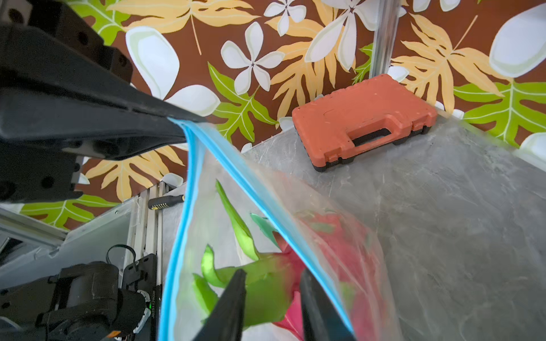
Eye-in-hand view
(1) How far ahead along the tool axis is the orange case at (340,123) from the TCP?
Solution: 37.4 centimetres
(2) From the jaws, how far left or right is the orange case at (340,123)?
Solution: right by 15.3 centimetres
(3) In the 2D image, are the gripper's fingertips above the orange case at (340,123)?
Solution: no
